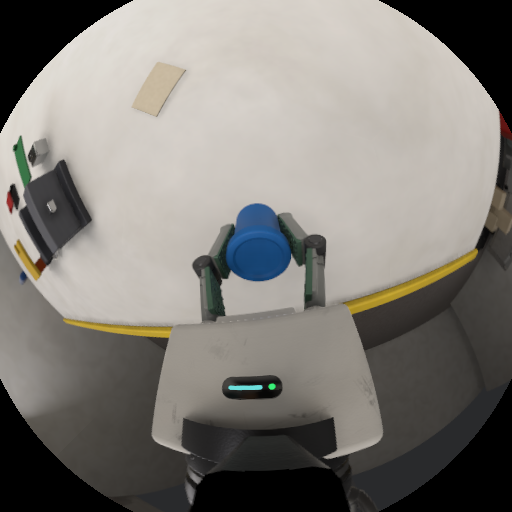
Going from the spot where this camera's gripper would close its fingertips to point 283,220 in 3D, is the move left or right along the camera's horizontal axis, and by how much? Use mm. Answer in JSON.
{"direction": "right", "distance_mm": 22}

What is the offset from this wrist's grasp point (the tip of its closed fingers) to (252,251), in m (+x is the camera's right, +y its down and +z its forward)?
(-0.004, 0.017, -0.035)

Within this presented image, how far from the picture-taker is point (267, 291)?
41.9 cm

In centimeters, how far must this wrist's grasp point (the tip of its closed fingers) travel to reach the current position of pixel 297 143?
16.9

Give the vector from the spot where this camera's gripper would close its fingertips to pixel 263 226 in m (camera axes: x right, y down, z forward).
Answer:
(0.003, 0.000, -0.042)

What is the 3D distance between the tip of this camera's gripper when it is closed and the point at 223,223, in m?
0.158

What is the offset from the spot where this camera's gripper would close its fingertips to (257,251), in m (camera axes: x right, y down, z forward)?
(-0.001, 0.017, -0.035)

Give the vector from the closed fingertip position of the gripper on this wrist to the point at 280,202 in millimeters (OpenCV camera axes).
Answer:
(39, -70, 118)

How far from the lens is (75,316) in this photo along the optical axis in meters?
0.666

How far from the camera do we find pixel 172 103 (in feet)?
0.525

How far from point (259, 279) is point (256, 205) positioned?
0.221ft

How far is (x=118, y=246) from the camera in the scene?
1.051 feet

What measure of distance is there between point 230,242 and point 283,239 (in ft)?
0.120

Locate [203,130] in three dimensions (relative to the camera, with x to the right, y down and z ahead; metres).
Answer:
(-0.077, -0.184, 0.196)

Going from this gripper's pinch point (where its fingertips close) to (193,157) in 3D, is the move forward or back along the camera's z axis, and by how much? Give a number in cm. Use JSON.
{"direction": "forward", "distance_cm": 6.4}

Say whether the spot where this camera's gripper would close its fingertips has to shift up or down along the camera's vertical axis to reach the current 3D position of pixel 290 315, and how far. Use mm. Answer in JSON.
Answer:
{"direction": "down", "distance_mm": 42}

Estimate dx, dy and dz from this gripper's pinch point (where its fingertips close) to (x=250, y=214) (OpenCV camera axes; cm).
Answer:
(-0.7, -1.5, -1.7)

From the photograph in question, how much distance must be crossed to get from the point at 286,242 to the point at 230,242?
39mm

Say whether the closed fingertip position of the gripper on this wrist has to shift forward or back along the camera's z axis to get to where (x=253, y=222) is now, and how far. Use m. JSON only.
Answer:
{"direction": "back", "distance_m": 0.029}

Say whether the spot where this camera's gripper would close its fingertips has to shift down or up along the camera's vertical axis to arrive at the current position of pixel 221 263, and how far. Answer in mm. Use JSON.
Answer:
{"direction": "down", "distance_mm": 26}
